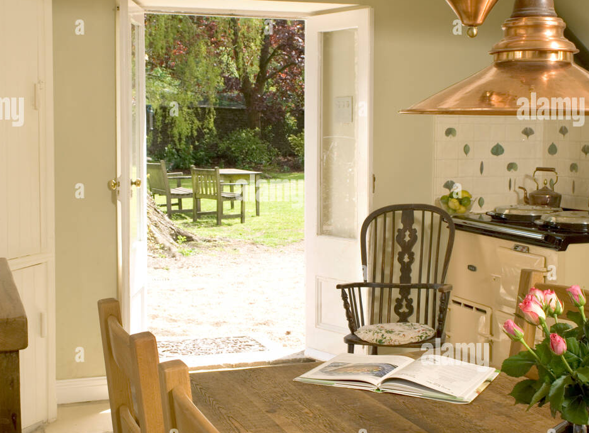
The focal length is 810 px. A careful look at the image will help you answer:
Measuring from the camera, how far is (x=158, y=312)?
7.09 metres

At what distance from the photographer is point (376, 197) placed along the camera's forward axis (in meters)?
5.04

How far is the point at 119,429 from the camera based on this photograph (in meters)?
1.95

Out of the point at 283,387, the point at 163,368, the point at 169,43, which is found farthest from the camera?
the point at 169,43

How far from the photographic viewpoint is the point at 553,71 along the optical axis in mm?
1387

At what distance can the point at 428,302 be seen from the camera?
4770 mm

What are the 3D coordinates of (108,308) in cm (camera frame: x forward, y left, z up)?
(194, 45, -22)

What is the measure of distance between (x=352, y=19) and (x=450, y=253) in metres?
1.52

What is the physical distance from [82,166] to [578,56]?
3002 mm

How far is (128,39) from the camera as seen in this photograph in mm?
4413

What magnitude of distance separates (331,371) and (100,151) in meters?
2.54

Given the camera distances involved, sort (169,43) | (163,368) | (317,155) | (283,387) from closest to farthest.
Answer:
(163,368) < (283,387) < (317,155) < (169,43)

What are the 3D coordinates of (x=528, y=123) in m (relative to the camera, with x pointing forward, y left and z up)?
(5.35, -1.53, 0.60)

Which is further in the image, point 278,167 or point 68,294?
point 278,167

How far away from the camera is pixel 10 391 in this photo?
2201 mm

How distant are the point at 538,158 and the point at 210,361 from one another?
8.27 feet

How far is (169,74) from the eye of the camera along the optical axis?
1007 centimetres

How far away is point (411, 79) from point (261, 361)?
2032 mm

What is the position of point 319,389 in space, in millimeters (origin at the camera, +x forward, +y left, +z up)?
(2215, -67, -472)

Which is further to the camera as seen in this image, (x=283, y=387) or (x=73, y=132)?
(x=73, y=132)

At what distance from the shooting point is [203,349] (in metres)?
5.79

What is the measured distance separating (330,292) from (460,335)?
2.77 ft

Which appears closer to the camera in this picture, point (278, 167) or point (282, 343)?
point (282, 343)
